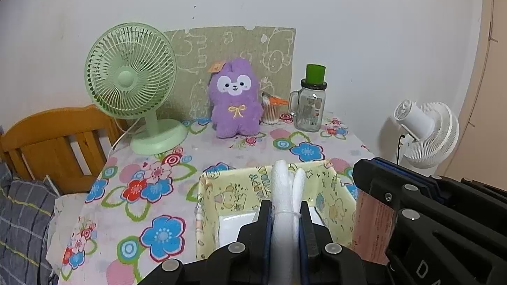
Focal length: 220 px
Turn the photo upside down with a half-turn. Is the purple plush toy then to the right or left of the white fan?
right
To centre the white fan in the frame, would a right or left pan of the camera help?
right
